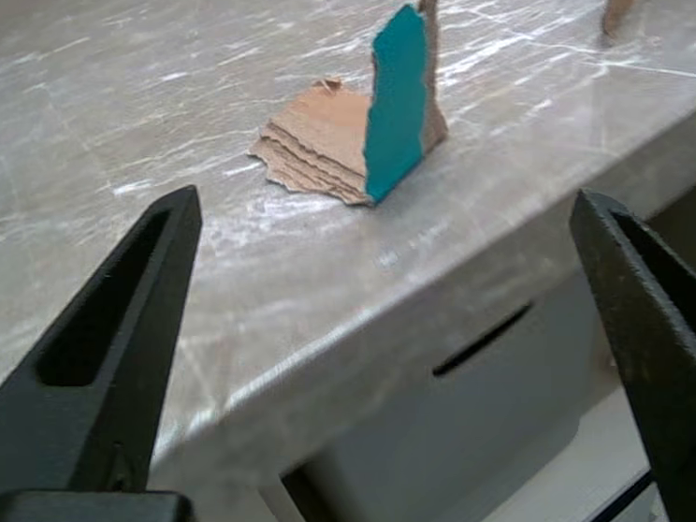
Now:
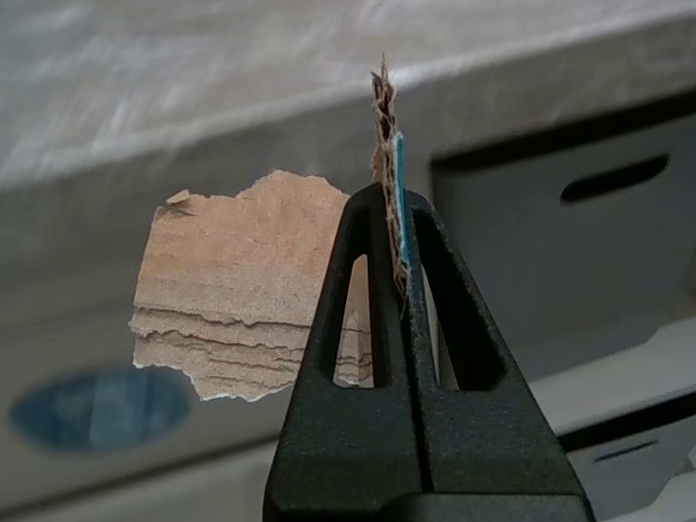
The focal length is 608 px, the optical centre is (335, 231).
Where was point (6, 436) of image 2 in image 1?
out of view
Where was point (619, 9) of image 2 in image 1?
[418, 244]
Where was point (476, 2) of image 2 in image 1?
[239, 260]
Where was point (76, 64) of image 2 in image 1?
out of view
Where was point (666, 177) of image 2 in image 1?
[536, 306]
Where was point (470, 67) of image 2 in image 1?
[236, 401]
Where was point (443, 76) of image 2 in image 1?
[201, 427]
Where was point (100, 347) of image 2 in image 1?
out of view
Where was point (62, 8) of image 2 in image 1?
out of view
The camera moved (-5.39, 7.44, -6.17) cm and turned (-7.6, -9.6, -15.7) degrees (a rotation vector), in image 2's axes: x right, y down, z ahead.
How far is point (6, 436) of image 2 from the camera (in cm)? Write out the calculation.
In image 1: out of view, so can't triangulate
Depth ≈ 33.5 cm
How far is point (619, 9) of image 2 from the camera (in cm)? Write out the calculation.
In image 1: (418, 244)
Lens distortion: small
Without the rotation = (418, 244) rotated by (7.6, 9.6, 15.7) degrees = (529, 200)
Disparity in y = 200 − 9 = 191 px
Pixels from centre = 200 − 231 = -31 px
Depth = (focal length × move down − pixels from centre × move ahead) ÷ disparity = (608 × 7.44 − (-31) × (-6.17)) ÷ 191 = (4523.52 − 191.27) ÷ 191 = 4332.25 ÷ 191 = 22.7 cm
